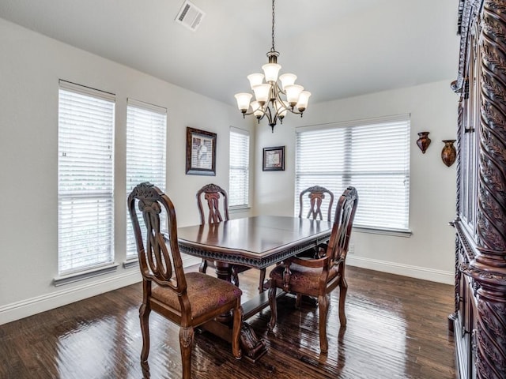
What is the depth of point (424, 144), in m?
3.482
